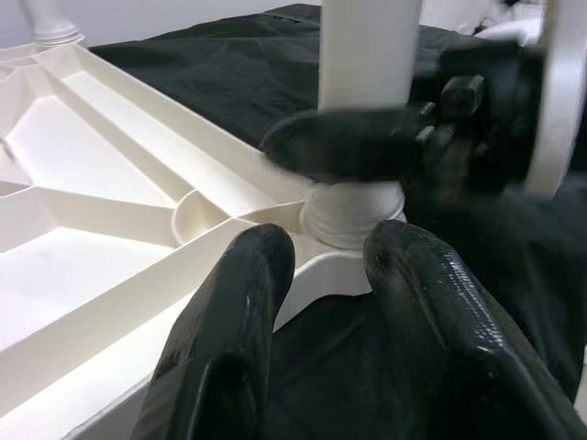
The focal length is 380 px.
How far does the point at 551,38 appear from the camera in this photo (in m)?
0.118

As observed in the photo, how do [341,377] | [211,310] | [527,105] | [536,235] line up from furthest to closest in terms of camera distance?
1. [536,235]
2. [341,377]
3. [527,105]
4. [211,310]

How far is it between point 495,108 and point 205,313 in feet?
0.405

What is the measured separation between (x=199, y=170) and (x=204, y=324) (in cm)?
20.0

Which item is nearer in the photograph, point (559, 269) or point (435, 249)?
point (435, 249)

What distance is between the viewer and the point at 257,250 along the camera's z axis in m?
0.080

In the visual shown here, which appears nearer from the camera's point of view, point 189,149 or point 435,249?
point 435,249

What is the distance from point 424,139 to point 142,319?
140mm

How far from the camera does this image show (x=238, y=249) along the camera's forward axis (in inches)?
3.15

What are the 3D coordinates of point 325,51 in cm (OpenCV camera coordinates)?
(1.2, -6.8, 14.7)

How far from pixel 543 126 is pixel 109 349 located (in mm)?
184

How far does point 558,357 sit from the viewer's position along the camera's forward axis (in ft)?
0.623

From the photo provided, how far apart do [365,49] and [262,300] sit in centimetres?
10.8

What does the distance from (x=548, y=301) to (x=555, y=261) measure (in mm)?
33

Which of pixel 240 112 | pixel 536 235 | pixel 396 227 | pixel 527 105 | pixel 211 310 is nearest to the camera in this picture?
pixel 211 310

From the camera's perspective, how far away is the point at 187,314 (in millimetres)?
66

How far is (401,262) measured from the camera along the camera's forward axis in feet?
0.246

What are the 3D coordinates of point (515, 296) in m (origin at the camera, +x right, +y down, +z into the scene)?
(0.129, 0.045, 0.217)

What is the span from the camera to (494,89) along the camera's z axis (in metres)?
0.130

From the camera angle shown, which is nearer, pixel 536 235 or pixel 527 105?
pixel 527 105

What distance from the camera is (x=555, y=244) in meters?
0.244

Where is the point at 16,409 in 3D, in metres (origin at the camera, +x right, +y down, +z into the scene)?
(-0.103, 0.070, 0.137)

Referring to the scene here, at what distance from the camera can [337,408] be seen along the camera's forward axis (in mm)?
169
